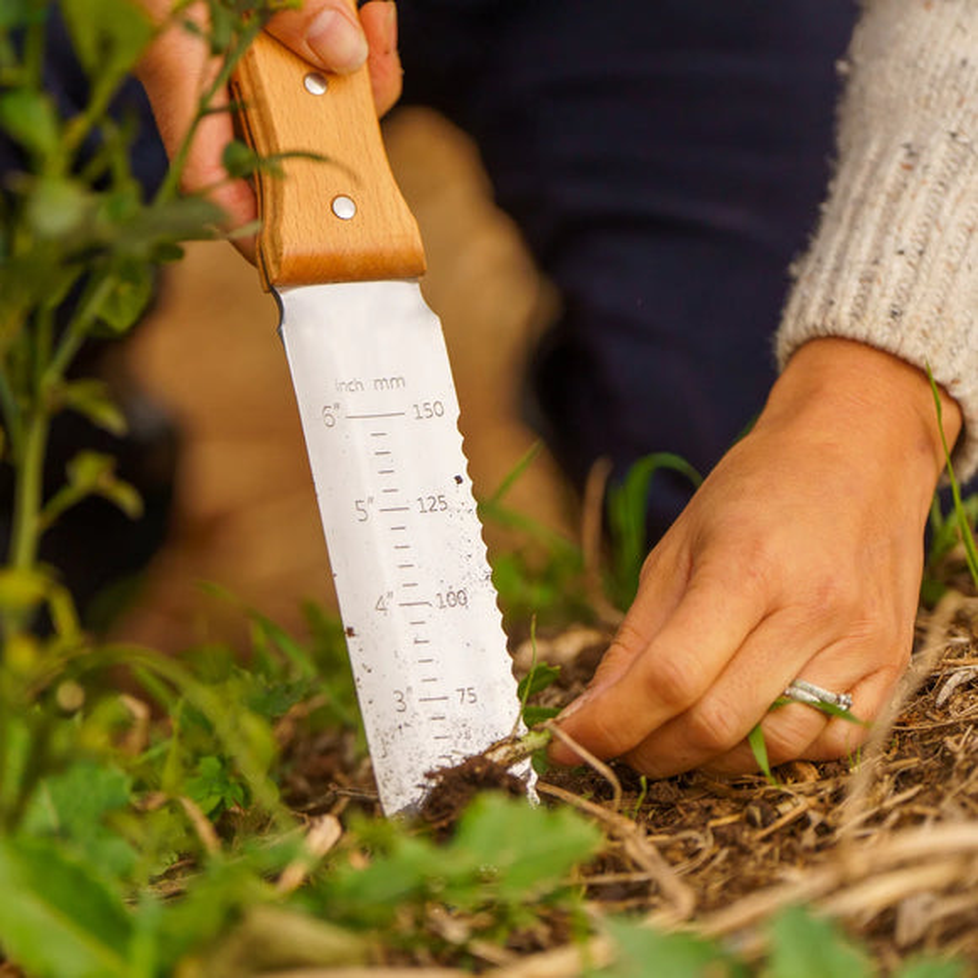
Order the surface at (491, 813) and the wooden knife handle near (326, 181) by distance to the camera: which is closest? I'd say the surface at (491, 813).
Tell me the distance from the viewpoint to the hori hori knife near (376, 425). It's 41.8 cm away.
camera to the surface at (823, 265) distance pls About 49.5 cm.
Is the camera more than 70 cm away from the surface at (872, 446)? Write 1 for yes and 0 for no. 0
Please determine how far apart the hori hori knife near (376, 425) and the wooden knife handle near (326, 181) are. 6.6 cm or so.
